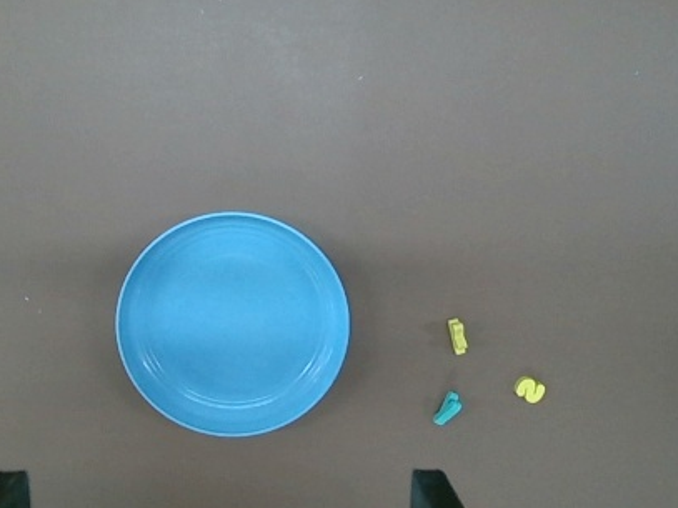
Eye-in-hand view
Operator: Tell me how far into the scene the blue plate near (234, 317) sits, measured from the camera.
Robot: about 22.4 inches
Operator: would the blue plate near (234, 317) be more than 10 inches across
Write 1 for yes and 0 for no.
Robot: 0
